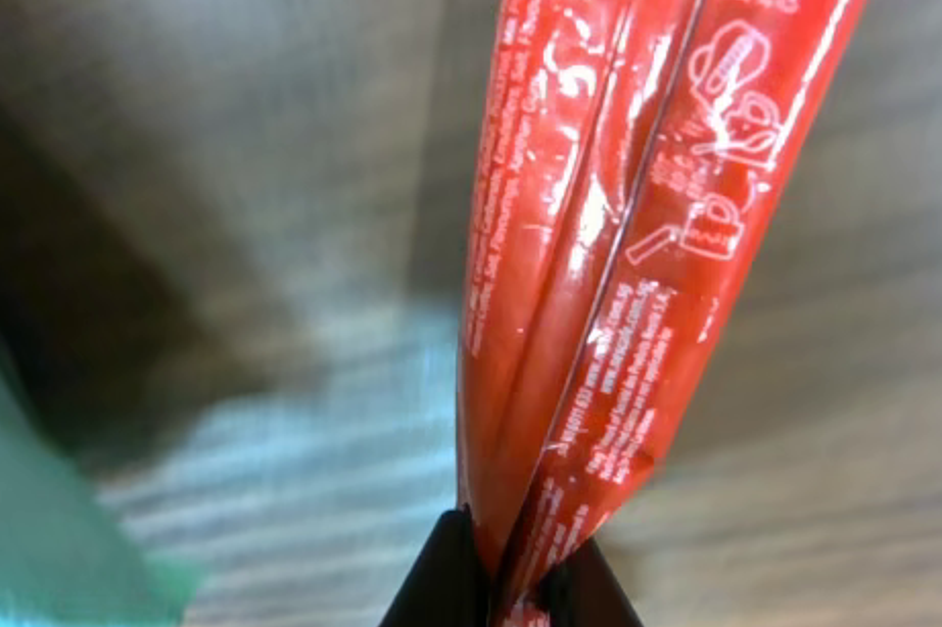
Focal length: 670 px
I can touch the red stick packet seen at column 675, row 33 with my fingertips by moving fourteen millimetres to the right, sixty-eight millimetres up and nine millimetres back.
